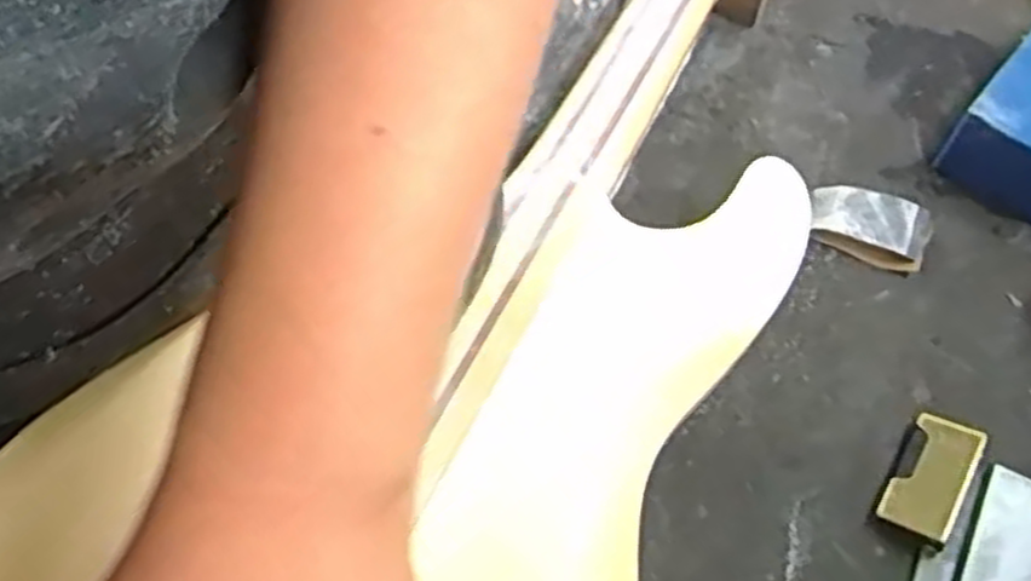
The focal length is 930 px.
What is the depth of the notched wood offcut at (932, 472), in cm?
48.6
